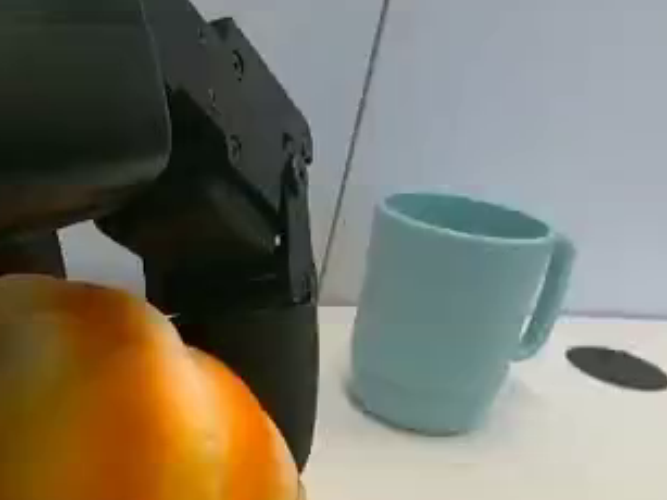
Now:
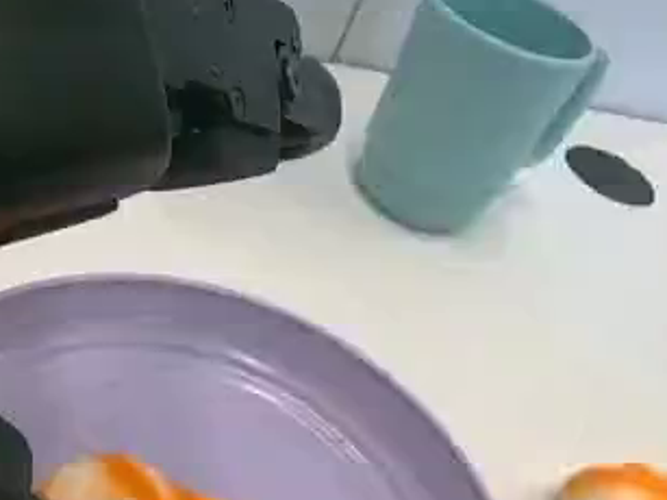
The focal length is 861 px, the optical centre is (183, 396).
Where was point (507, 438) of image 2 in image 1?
out of view
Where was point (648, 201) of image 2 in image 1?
[663, 384]
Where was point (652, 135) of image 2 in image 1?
[653, 331]
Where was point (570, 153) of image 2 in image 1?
[570, 353]
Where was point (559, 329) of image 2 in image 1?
out of view
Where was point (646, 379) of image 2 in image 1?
out of view
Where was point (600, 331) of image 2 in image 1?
out of view
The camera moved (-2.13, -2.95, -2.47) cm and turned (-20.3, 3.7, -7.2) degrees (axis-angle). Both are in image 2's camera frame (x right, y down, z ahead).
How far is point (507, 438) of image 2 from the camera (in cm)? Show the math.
In image 1: out of view, so can't triangulate
Estimated depth ≈ 34.0 cm
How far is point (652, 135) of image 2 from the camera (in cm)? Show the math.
In image 1: (653, 331)
Lens distortion: too large to triangulate
Estimated depth ≈ 56.4 cm
